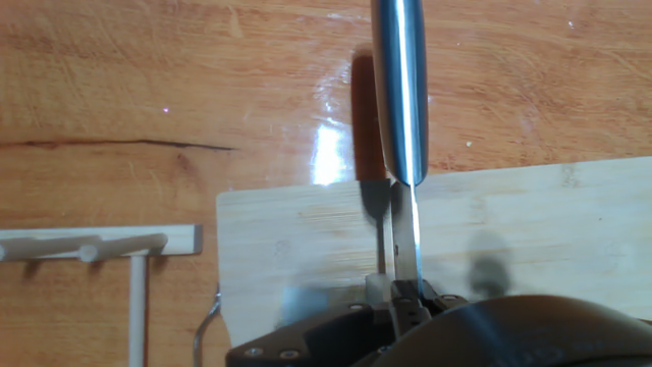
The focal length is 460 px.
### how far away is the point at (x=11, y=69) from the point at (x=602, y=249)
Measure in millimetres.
Approx. 430 mm

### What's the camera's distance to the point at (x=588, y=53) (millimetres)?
Approx. 337 mm

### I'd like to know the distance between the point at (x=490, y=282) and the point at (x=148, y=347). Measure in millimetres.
Approx. 235 mm

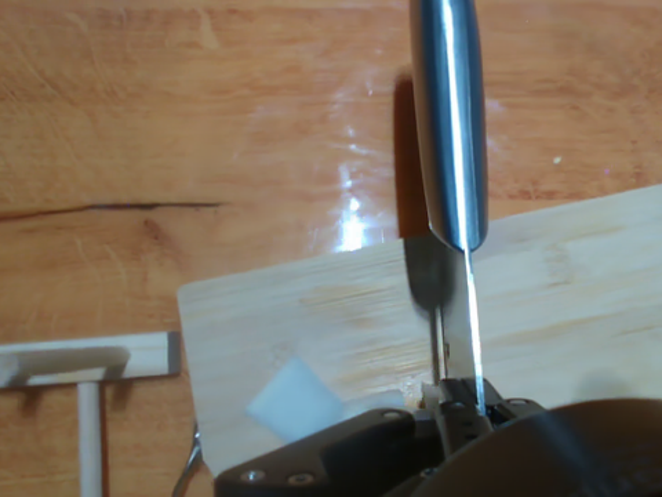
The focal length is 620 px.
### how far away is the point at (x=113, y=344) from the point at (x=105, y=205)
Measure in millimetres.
Approx. 73 mm

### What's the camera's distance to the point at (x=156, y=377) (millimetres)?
Approx. 304 mm

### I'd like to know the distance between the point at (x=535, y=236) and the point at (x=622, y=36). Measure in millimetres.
Approx. 120 mm

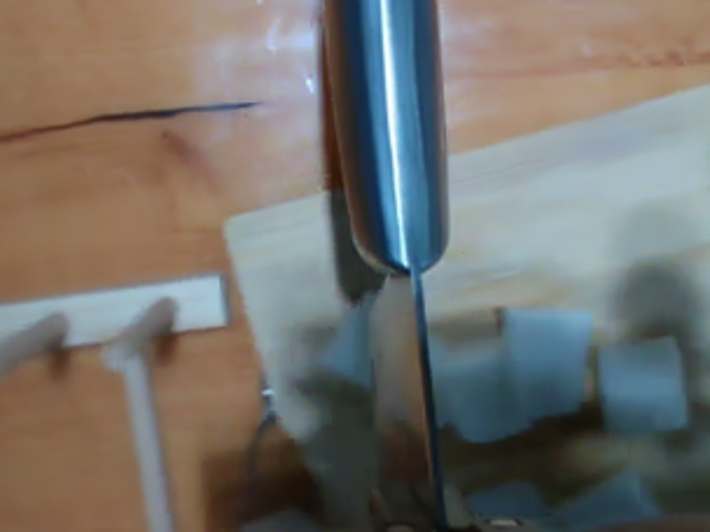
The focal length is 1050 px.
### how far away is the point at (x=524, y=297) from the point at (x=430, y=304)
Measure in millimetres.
Approx. 33 mm

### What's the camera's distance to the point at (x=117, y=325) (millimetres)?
Approx. 397 mm

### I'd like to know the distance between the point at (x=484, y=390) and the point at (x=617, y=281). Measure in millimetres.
Approx. 62 mm

